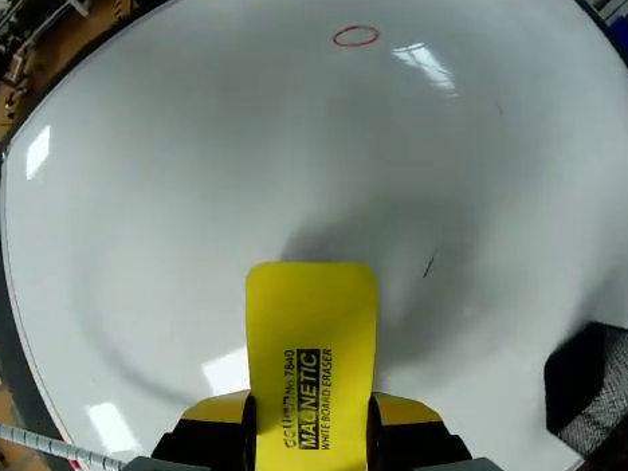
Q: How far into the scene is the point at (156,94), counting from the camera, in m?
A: About 0.16 meters.
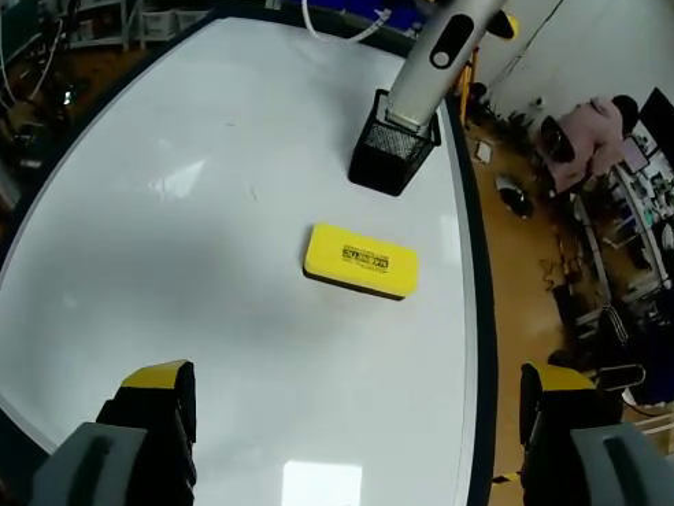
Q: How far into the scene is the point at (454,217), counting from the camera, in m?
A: About 0.37 meters.
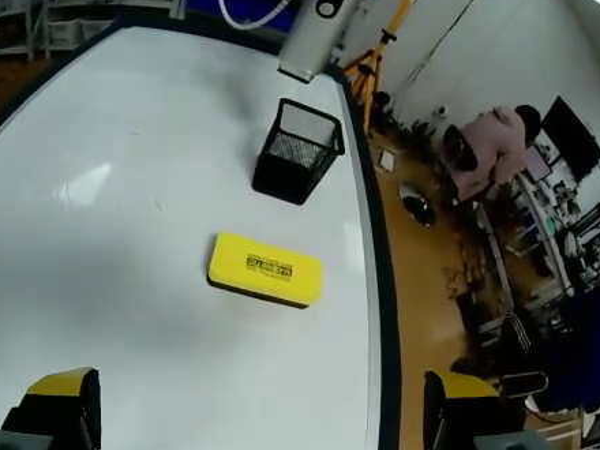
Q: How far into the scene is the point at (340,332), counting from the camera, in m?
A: About 0.29 meters.
